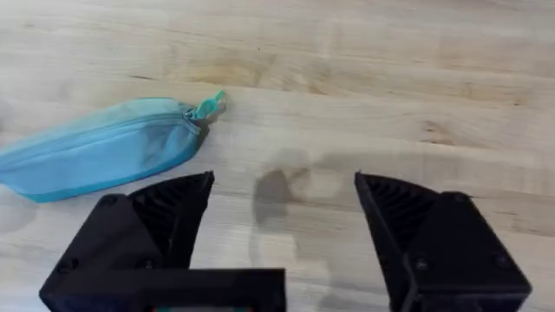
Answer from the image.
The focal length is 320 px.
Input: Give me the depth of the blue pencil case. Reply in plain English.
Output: Depth: 31.7 cm.
